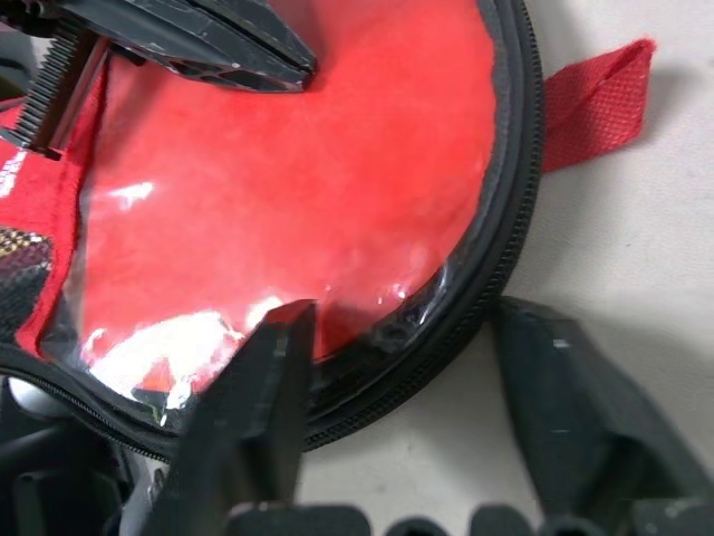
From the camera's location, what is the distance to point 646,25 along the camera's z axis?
0.103 m

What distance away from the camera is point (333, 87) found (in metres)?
0.122

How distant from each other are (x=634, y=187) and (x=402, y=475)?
0.086 metres

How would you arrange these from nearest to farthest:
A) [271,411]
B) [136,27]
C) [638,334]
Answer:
1. [271,411]
2. [638,334]
3. [136,27]

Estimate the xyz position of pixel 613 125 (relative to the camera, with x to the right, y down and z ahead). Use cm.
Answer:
(5.9, -3.2, 10.1)

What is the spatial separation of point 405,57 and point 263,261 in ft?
0.214

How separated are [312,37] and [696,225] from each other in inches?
4.20

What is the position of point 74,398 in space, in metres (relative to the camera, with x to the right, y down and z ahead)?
(-0.083, 0.039, 0.131)

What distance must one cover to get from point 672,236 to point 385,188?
0.207ft

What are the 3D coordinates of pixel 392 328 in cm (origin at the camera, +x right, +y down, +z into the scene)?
(0.9, 1.4, 10.1)

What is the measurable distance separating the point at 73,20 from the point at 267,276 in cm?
9.8

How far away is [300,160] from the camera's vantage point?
0.403 ft

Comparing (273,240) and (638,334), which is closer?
(638,334)

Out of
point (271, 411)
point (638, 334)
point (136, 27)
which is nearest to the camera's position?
point (271, 411)

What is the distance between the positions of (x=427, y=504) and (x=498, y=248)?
62mm

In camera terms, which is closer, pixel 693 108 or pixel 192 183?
pixel 693 108

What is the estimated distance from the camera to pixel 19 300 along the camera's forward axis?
0.487 feet

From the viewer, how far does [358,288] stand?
10.7cm

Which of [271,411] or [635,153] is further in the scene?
[635,153]

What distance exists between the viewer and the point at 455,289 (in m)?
0.097

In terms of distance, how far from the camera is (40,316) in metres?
0.145

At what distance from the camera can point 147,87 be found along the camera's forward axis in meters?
0.154

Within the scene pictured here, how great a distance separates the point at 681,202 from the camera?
3.76 inches
